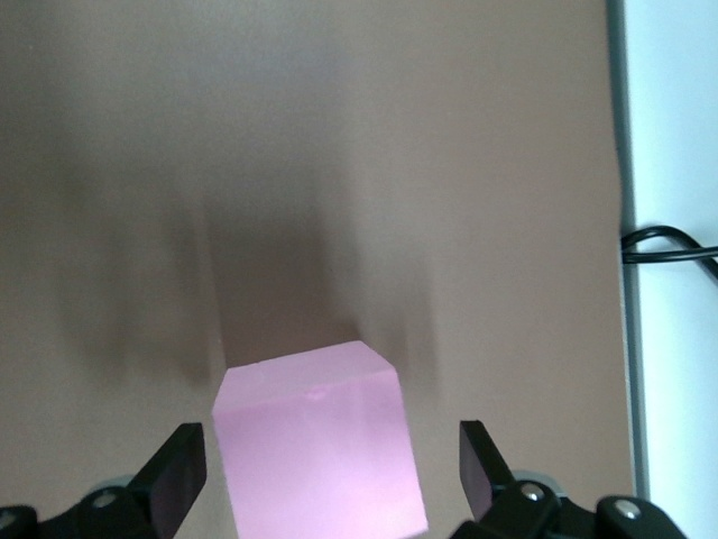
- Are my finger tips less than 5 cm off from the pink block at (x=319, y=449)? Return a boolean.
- True
